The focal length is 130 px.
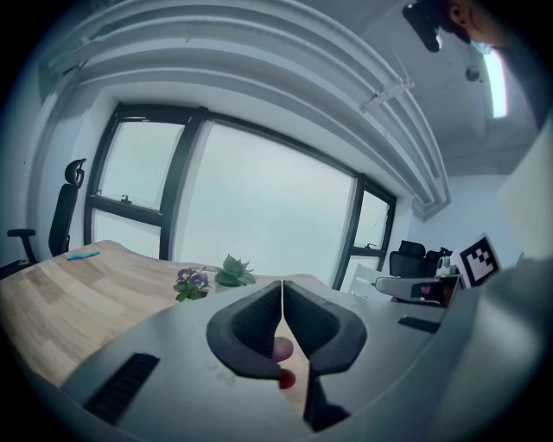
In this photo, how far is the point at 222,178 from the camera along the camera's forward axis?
0.964m

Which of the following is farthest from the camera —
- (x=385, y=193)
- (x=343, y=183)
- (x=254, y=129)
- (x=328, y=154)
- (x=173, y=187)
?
(x=385, y=193)

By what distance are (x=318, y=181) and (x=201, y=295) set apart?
126.4cm

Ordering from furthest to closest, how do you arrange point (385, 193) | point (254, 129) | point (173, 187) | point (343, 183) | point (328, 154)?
point (385, 193), point (343, 183), point (328, 154), point (254, 129), point (173, 187)

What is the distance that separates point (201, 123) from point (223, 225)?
33.17 inches

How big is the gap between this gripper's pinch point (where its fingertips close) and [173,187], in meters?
1.037

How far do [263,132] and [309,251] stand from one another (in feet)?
3.890

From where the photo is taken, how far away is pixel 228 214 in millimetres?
1005

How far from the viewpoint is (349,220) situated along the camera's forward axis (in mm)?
1373

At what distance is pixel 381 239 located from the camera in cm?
165.0

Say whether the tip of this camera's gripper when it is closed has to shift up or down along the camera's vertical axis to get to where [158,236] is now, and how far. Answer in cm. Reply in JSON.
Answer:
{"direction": "down", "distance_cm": 7.0}

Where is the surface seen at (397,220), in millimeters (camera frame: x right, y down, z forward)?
(1787, 16, 1581)

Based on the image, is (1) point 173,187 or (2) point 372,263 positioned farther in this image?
(2) point 372,263

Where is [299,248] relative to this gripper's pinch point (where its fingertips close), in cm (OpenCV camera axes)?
(18.8, 22.4, 112.3)

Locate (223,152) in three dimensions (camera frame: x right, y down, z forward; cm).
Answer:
(-45.1, -54.7, 94.3)

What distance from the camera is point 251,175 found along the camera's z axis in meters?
1.037

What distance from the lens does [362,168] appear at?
1.224m

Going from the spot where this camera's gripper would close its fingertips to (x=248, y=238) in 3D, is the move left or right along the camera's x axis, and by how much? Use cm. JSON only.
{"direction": "left", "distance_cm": 26.5}

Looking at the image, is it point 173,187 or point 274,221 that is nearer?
point 173,187

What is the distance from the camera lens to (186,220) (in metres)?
0.900

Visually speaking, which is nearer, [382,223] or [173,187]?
[173,187]

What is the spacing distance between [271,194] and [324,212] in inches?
22.79

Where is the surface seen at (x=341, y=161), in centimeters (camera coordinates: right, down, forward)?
(65.5, -61.5, 122.2)

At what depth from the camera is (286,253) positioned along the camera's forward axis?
3.914ft

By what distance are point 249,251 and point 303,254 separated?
53.3 centimetres

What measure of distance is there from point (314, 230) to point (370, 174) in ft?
3.085

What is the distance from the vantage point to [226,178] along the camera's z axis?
0.975 meters
